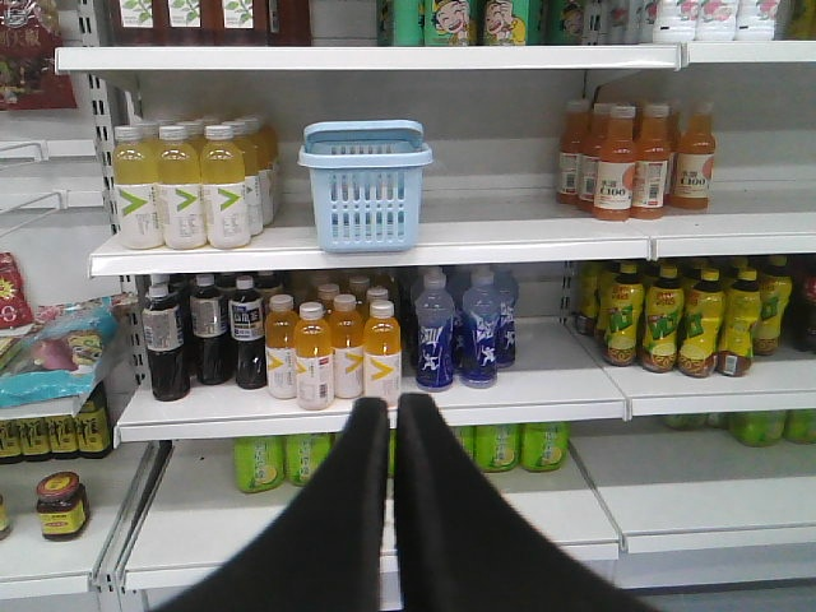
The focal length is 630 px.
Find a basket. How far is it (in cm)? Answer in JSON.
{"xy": [364, 165], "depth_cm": 89.0}
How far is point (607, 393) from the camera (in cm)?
114.9
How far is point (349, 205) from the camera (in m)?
0.93
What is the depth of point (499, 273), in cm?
119.0
